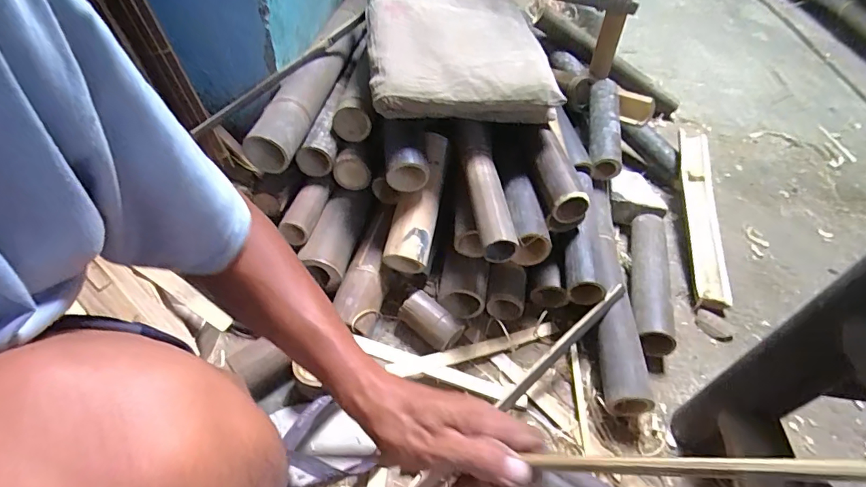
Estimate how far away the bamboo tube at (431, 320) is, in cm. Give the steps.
Opposite edges: (405, 299), (455, 343)
True span ≈ 10.5 cm
Span in pixels = sqrt((455 - 405)^2 + (343 - 299)^2) = 67 px
Focal length ≈ 440 px
Depth = focal length * true span / span in pixels = 440 * 10.5 / 67 = 69.0 cm
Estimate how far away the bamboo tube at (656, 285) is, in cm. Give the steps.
Opposite edges: (644, 213), (657, 357)
True span ≈ 26.5 cm
Span in pixels = sqrt((657 - 644)^2 + (357 - 213)^2) = 145 px
Depth = focal length * true span / span in pixels = 440 * 26.5 / 145 = 80.4 cm
